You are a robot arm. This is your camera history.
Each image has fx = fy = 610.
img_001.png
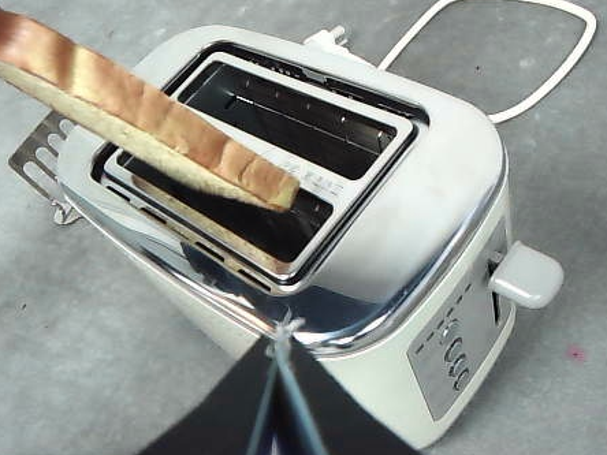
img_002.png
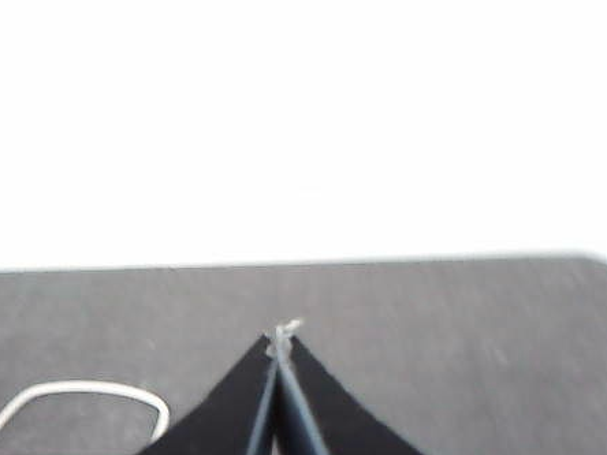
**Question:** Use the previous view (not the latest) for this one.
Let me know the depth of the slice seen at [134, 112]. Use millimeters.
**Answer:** 222

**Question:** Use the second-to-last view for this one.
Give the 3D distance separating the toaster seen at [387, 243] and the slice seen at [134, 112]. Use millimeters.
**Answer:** 119

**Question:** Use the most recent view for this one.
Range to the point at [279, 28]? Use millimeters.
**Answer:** 626

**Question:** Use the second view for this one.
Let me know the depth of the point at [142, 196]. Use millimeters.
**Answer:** 724

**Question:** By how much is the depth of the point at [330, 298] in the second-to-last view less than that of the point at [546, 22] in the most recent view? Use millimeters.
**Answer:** 371

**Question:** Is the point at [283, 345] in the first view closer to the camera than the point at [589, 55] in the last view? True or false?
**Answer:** True.

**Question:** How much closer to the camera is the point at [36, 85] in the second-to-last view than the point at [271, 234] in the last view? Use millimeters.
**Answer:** 539

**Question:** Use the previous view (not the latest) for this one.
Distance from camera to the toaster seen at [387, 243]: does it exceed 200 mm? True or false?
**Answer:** True.

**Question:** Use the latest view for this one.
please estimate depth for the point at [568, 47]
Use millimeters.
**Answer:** 648

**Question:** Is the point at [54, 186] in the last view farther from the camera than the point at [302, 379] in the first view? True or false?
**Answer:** True.

